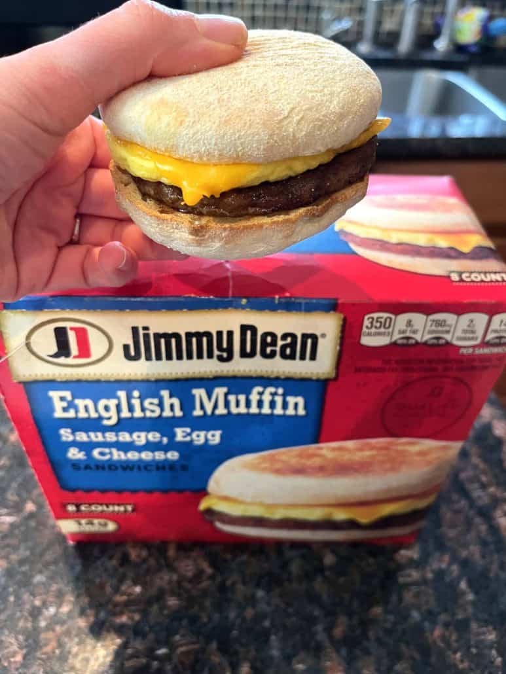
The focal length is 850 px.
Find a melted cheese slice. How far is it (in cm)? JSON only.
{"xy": [221, 172], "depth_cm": 29.0}
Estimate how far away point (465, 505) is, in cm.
42.7
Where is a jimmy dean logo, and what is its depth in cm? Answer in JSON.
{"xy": [69, 342], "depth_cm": 34.4}
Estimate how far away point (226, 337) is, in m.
0.347
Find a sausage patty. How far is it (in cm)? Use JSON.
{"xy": [271, 191], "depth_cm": 30.1}
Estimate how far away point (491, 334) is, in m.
0.350
